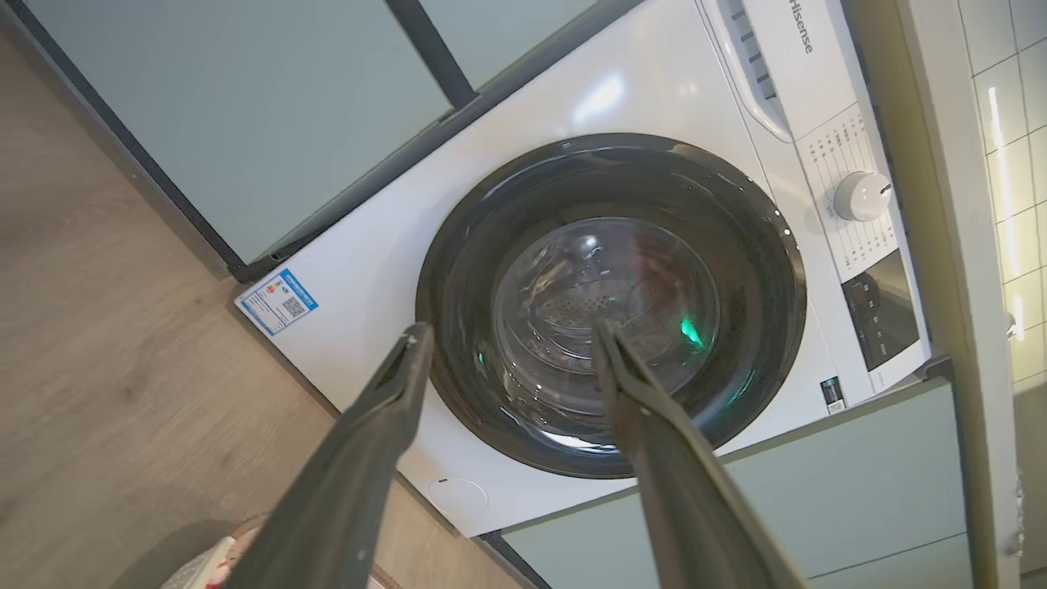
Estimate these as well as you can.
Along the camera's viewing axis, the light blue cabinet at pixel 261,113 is 0.471 metres out.
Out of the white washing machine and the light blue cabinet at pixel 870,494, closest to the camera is the white washing machine.
